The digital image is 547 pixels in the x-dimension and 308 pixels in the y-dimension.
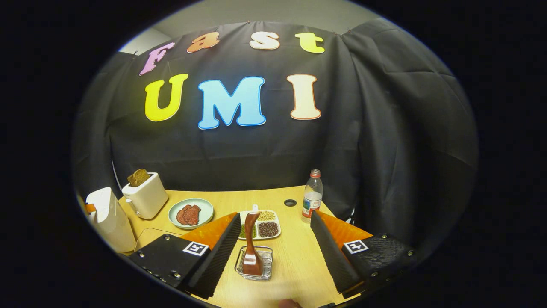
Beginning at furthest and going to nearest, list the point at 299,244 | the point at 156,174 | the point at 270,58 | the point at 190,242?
1. the point at 270,58
2. the point at 156,174
3. the point at 299,244
4. the point at 190,242

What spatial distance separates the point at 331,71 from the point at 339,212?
99.9cm

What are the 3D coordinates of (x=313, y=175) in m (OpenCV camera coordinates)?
(0.117, 0.063, 0.395)

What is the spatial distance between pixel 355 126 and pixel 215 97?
77.1 cm

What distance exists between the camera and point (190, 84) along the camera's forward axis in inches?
21.73

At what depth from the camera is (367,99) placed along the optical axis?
55.3cm

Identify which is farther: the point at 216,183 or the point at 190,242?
the point at 216,183

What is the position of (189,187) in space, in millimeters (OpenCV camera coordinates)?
(-498, 205, 685)

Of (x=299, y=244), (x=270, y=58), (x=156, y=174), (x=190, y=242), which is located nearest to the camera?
(x=190, y=242)

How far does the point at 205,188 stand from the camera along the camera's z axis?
0.705 meters

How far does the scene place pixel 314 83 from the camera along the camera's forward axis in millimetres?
663

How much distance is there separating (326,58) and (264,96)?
0.541 metres

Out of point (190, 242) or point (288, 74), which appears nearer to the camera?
point (190, 242)

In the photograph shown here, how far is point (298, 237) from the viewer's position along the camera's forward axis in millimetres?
364

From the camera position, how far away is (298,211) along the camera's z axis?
50.2 centimetres

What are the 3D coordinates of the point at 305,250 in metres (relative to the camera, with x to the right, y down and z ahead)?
(0.090, 0.307, 0.302)

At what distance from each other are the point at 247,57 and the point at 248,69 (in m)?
0.105

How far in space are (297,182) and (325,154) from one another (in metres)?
0.252

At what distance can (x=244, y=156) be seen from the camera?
2.308 feet

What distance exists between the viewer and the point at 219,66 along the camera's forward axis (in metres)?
0.560

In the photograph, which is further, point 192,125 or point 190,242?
point 192,125

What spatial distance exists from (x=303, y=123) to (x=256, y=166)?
36.5cm

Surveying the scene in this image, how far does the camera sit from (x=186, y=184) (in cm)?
67.6
